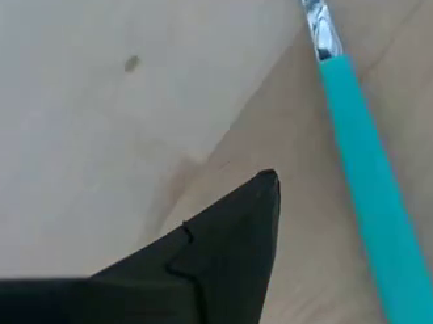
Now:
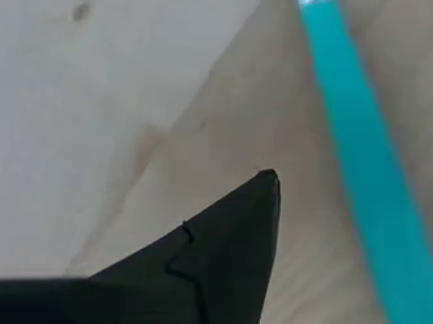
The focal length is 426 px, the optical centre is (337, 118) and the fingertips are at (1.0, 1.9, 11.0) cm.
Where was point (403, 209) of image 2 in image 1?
[401, 224]
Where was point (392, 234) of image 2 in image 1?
[392, 246]
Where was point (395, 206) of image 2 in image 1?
[394, 222]
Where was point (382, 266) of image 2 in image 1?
[383, 275]
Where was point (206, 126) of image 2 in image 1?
[233, 161]
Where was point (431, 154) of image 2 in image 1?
[422, 178]
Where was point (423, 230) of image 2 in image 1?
[418, 241]
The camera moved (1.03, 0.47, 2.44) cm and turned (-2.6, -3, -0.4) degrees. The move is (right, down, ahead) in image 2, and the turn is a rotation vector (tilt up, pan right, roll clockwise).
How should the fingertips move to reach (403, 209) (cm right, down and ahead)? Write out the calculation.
Match in image 1: (401, 224)
Lens distortion: small
Without the rotation = (401, 224) rotated by (2.6, 3, 0.4) degrees = (423, 205)
Shift in x = 423 - 403 = 20 px
Pixels from centre = 423 - 337 = 86 px
Depth = (focal length × move right - pixels from centre × move ahead) / shift = (426 × 1.03 - 86 × 2.44) / 20 = (438.78 - 209.84) / 20 = 228.94 / 20 = 11.4 cm
Right of the camera = (x - centre x) × depth / focal length = (403 - 337) × 11.4 / 426 = 1.8 cm
Down from the camera = (y - centre y) × depth / focal length = (209 - 118) × 11.4 / 426 = 2.4 cm
Offset = (right, down, depth) - fingertips = (1.8, 2.4, 11.4) - (1.0, 1.9, 11.0) = (0.8, 0.5, 0.4) cm
Between the fingers? yes
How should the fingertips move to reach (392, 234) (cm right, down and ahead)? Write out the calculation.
Match in image 1: (392, 246)
Lens distortion: small
Without the rotation = (392, 246) rotated by (2.6, 3, 0.4) degrees = (413, 227)
Shift in x = 413 - 392 = 21 px
Pixels from centre = 413 - 337 = 76 px
Depth = (focal length × move right - pixels from centre × move ahead) / shift = (426 × 1.03 - 76 × 2.44) / 21 = (438.78 - 185.44) / 21 = 253.34 / 21 = 12.1 cm
Right of the camera = (x - centre x) × depth / focal length = (392 - 337) × 12.1 / 426 = 1.6 cm
Down from the camera = (y - centre y) × depth / focal length = (234 - 118) × 12.1 / 426 = 3.3 cm
Offset = (right, down, depth) - fingertips = (1.6, 3.3, 12.1) - (1.0, 1.9, 11.0) = (0.6, 1.4, 1.1) cm
Between the fingers? maybe
